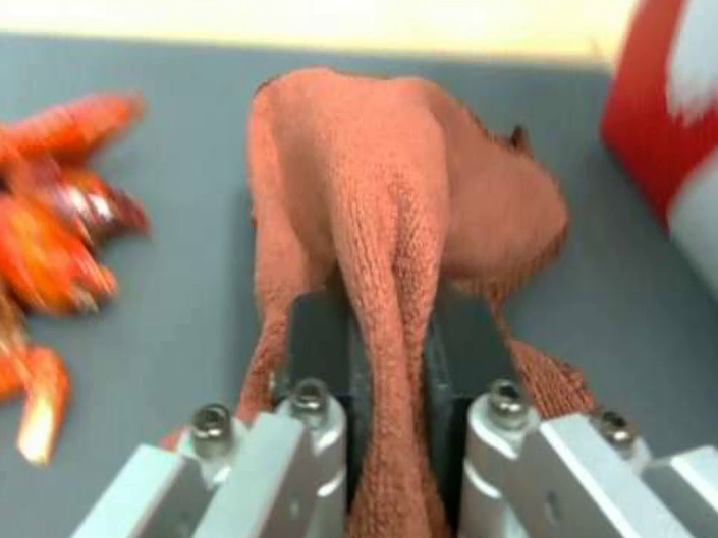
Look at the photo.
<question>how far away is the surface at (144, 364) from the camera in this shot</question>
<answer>18.0 centimetres</answer>
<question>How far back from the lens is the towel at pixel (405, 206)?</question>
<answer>11.5 centimetres</answer>
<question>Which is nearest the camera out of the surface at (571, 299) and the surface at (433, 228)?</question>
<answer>the surface at (433, 228)</answer>
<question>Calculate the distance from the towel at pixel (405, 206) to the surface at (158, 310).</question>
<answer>12.4 centimetres</answer>
